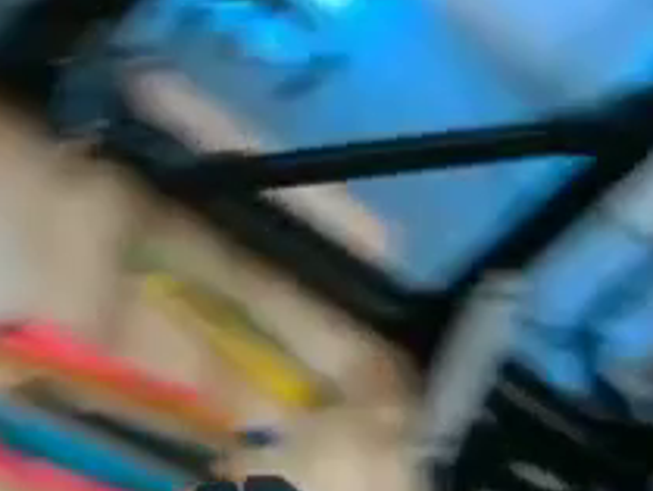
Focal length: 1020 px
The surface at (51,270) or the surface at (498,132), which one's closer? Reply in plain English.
the surface at (51,270)
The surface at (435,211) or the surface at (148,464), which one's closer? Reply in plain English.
the surface at (148,464)
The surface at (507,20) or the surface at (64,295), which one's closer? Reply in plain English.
the surface at (64,295)
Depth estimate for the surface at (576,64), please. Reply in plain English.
Roughly 168.4 in from the viewpoint.
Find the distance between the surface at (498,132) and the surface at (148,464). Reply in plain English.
Approximately 14.0 in.
